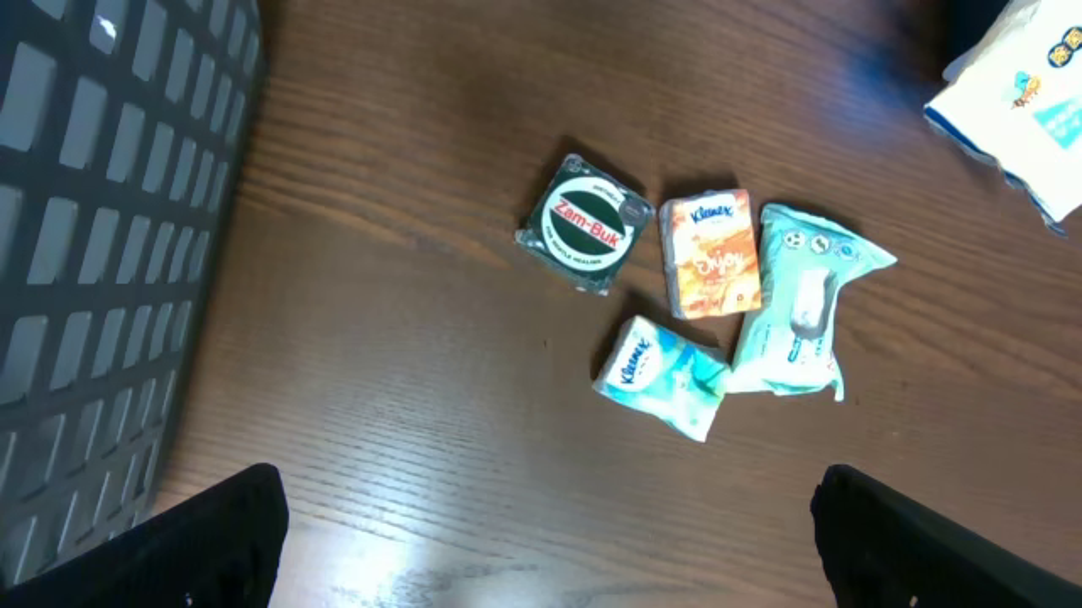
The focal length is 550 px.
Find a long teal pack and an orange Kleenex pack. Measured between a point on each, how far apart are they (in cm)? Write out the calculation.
Long teal pack: at (817, 254), depth: about 33.5 cm
Orange Kleenex pack: at (707, 233), depth: about 32.8 cm
Difference across the image: about 7.1 cm
Depth difference = 33.5 - 32.8 = 0.7 cm
Straight-line distance = sqrt(difference across the image^2 + depth difference^2) = sqrt(7.1^2 + 0.7^2) = 7.1 cm
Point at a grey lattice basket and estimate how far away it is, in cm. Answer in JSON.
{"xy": [129, 73], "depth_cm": 17.6}
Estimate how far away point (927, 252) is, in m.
0.382
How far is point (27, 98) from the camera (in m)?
0.136
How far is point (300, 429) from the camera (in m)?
0.326
